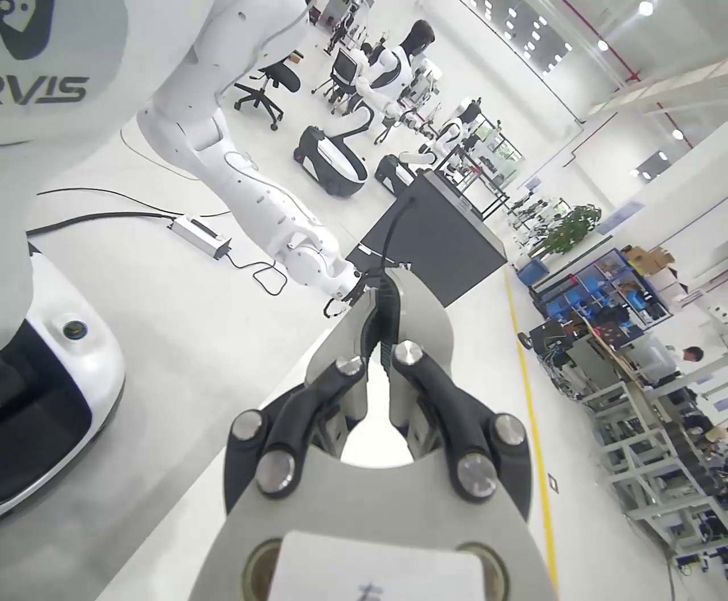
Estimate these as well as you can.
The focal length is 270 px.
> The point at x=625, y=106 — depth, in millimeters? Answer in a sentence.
The camera sees the point at x=625, y=106 at a depth of 3937 mm.
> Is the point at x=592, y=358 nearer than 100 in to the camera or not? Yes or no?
no
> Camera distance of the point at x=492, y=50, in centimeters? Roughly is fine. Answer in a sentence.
From the viewpoint of this photo, the point at x=492, y=50 is 469 cm away.
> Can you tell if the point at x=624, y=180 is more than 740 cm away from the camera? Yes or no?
no
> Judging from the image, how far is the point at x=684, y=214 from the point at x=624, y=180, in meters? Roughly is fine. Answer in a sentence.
distance from the point at x=684, y=214 to the point at x=624, y=180 is roughly 1.12 m
